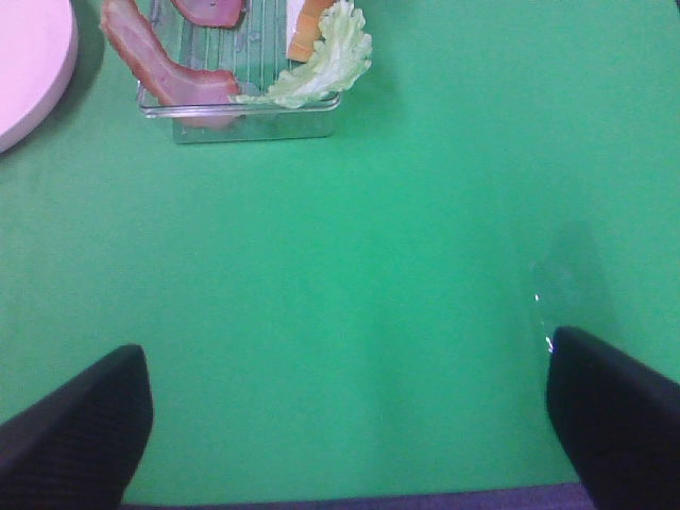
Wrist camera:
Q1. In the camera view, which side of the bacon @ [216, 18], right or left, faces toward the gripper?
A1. Right.

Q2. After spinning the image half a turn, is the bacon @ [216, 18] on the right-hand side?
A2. Yes.

